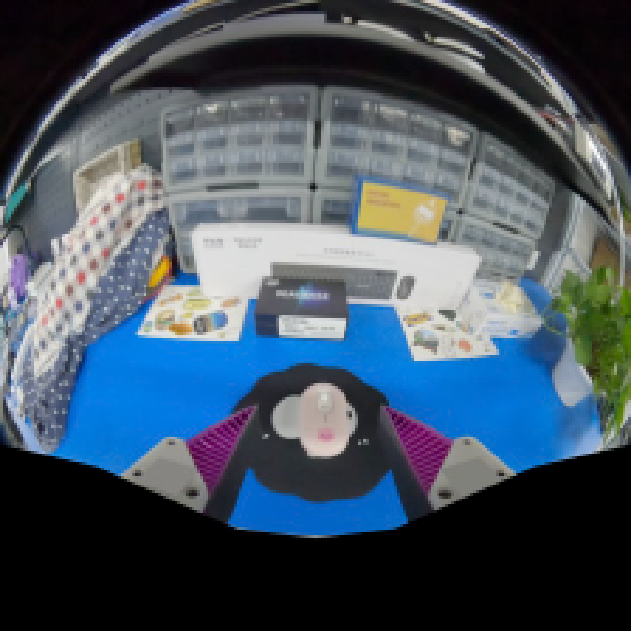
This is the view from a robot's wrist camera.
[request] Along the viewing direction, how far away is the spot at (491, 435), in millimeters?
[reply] Depth: 273 millimeters.
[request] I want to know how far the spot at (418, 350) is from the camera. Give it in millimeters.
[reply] 398 millimeters, roughly.
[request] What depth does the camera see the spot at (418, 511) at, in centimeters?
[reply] About 6.1 centimeters from the camera.
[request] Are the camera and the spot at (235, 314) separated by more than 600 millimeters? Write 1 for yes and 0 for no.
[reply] 0
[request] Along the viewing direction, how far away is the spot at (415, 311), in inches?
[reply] I'd estimate 18.6 inches.
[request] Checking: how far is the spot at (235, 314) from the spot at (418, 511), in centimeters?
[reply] I get 42.2 centimeters.
